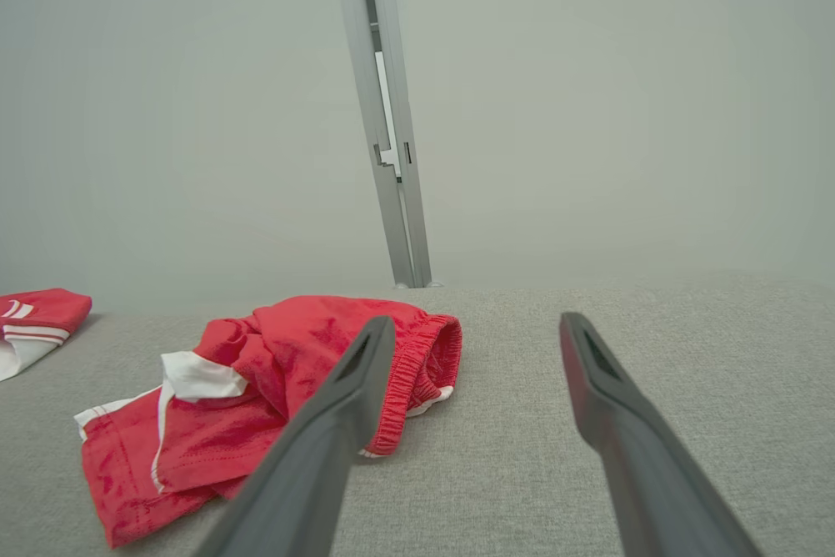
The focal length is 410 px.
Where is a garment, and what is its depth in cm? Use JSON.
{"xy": [178, 439], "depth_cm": 23.9}
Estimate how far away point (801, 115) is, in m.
0.65
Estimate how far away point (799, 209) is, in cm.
71.8
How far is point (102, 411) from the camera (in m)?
0.30
